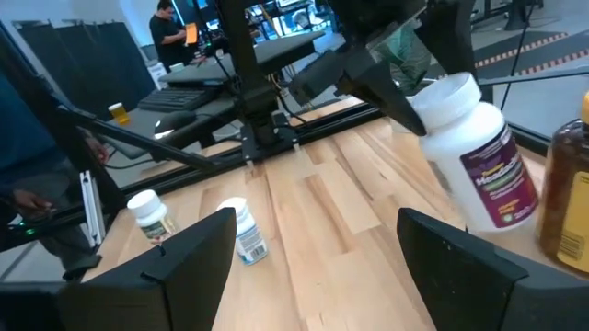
If the column index for the amber bottle at (563, 222) were accidentally copied from the white bottle at (469, 148), would it be too small or too large, with columns numbered left to right?
too small

Would the amber bottle at (563, 222) have to move rightward in the image to sit directly above or below the white bottle at (469, 148)?
no

If the picture were mirrored top-to-bottom, would the amber bottle at (563, 222) then sit nearer the top edge than the white bottle at (469, 148)?
yes

